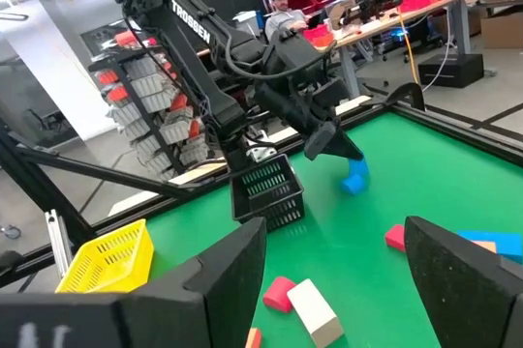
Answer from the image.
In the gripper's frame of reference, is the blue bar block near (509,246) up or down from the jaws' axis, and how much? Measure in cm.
down 11.2 cm
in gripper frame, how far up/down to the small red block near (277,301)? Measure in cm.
down 19.2 cm
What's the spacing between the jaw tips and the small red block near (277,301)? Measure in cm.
26.3 cm
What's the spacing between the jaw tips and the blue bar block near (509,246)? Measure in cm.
27.0 cm
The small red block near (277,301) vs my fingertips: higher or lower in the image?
lower
